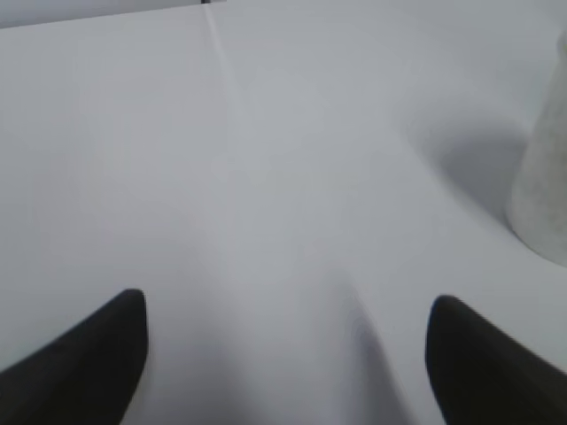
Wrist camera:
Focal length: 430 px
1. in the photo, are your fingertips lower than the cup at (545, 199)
Yes.
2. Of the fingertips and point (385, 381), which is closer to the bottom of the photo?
Point (385, 381) is nearer the bottom of the photo than the fingertips.
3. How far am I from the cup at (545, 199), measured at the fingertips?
4.5 in from the fingertips.
